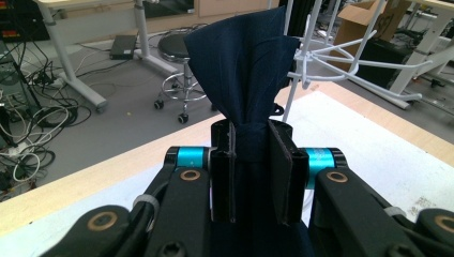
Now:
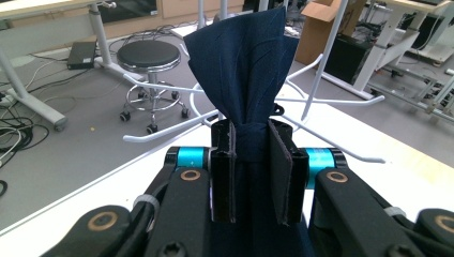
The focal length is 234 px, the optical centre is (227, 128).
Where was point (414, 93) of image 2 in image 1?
out of view
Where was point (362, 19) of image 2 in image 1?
[402, 26]
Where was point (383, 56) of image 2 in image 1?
[424, 63]
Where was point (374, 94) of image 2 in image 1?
[410, 103]
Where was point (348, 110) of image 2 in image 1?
hidden
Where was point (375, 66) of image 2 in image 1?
[413, 74]
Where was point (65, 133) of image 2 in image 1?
[105, 115]
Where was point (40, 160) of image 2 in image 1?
[82, 136]
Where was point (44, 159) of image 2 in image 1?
[86, 136]
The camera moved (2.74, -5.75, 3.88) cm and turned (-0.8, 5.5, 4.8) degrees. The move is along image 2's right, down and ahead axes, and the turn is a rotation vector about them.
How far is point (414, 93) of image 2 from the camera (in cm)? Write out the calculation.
In image 1: out of view, so can't triangulate
Depth by eye ≈ 194.7 cm
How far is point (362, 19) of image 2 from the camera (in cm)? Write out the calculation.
In image 1: (402, 26)
Lens distortion: small
Without the rotation = (402, 26) rotated by (0.8, -5.5, -4.8) degrees = (362, 16)
Shift in y = 16 − 19 = -3 px, too small to triangulate
Depth by eye ≈ 323.7 cm
